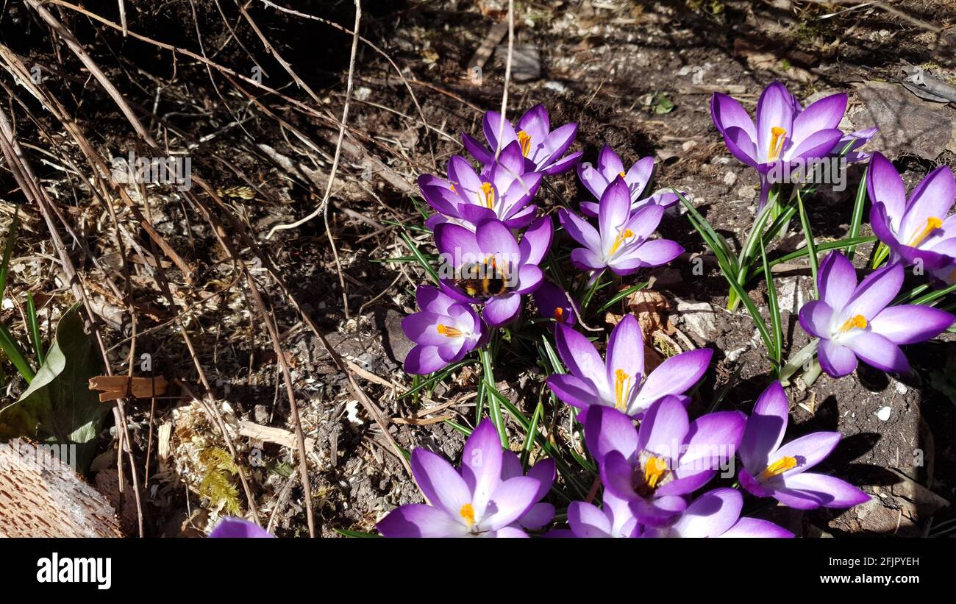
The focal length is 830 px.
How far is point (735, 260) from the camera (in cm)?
35.0
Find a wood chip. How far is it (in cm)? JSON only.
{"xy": [128, 387], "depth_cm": 31.6}
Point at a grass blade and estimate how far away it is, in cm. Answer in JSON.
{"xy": [809, 243], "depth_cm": 33.0}
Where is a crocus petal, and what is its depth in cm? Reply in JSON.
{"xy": [482, 464], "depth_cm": 26.5}
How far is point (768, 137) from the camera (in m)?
0.34
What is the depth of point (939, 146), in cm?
39.0
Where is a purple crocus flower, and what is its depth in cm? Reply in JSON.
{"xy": [465, 494], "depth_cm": 26.3}
